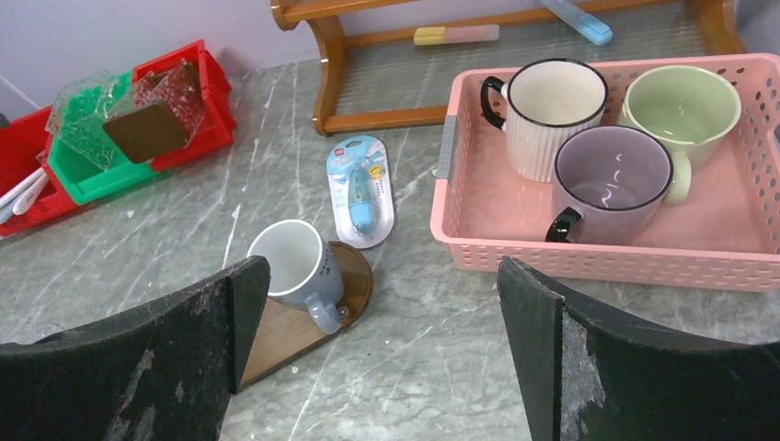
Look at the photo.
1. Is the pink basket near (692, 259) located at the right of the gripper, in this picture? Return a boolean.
True
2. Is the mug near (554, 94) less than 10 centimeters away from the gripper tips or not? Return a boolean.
False
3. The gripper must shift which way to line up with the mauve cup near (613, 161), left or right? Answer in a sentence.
To center on the mauve cup near (613, 161), the arm must translate right.
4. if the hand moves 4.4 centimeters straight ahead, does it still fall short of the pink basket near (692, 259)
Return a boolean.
True
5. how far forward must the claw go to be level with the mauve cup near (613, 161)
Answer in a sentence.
The along-axis distance from the fingertips to the mauve cup near (613, 161) works out to 19.8 centimeters.
